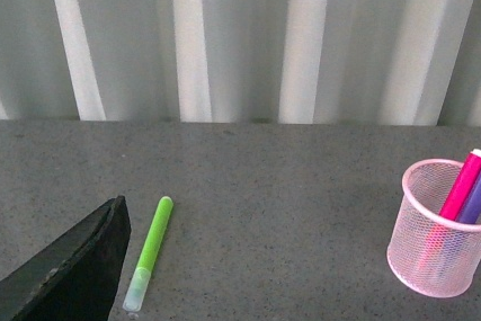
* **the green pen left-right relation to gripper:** left
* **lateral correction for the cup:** right by 13.7 centimeters
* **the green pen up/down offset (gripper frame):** down by 25.4 centimeters
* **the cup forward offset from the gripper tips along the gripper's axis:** 19.9 centimeters
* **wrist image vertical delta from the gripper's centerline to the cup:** down by 22.0 centimeters
